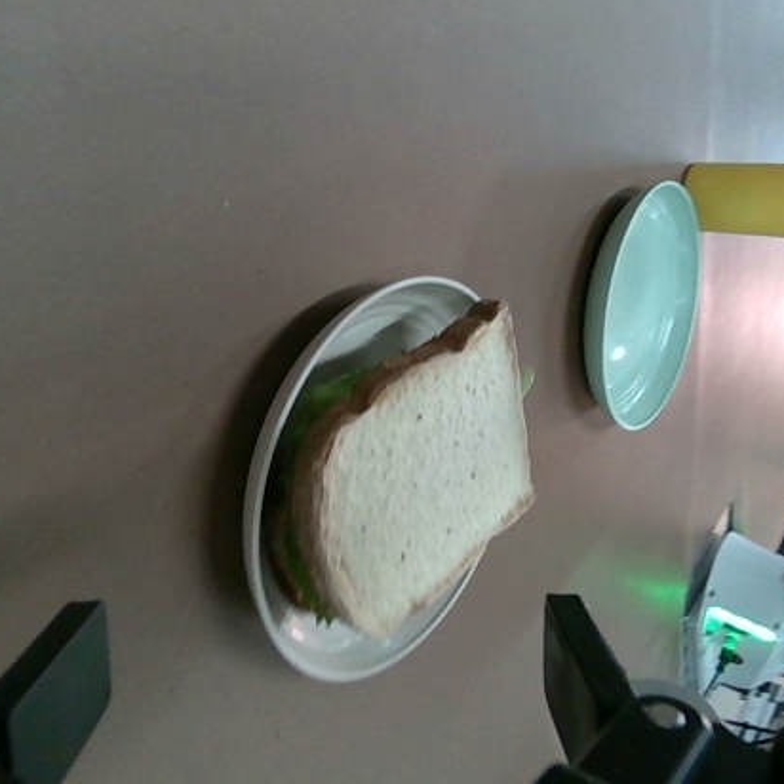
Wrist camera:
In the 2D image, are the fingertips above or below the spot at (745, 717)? The fingertips appear above the spot at (745, 717) in the 2D image.
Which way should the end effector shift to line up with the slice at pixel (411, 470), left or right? Looks like right.
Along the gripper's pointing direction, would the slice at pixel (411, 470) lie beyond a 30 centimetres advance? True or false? False.
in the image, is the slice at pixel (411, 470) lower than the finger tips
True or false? False.
